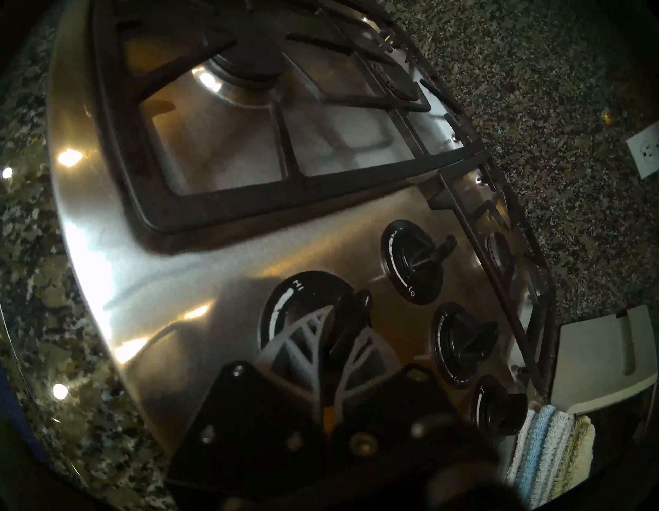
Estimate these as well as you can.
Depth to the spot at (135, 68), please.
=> Estimated at 0.127 m.
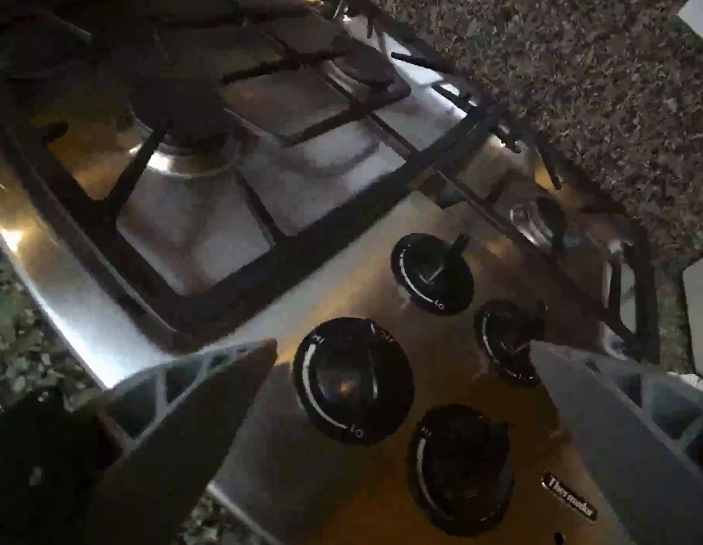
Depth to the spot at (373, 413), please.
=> Estimated at 0.196 m.
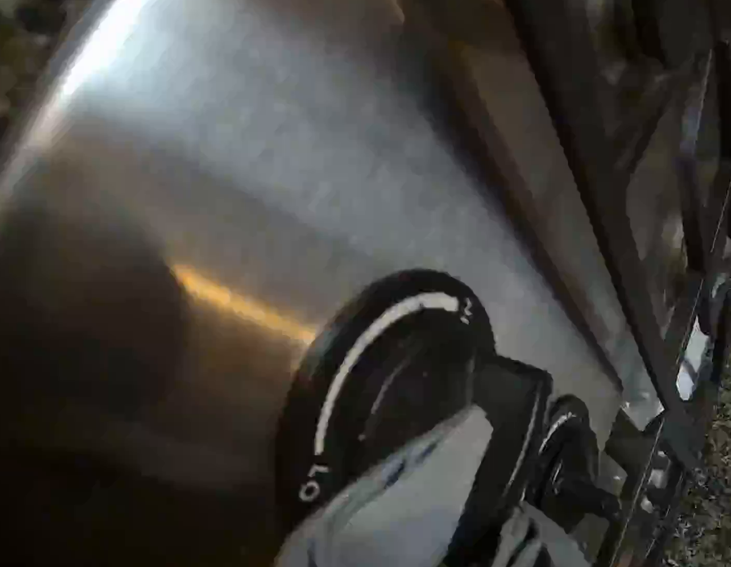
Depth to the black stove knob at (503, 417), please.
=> Estimated at 0.105 m.
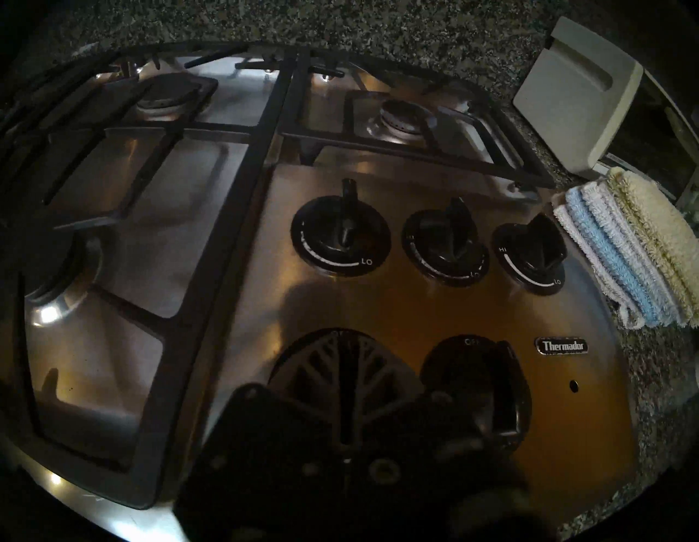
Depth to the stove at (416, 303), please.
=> Estimated at 0.161 m.
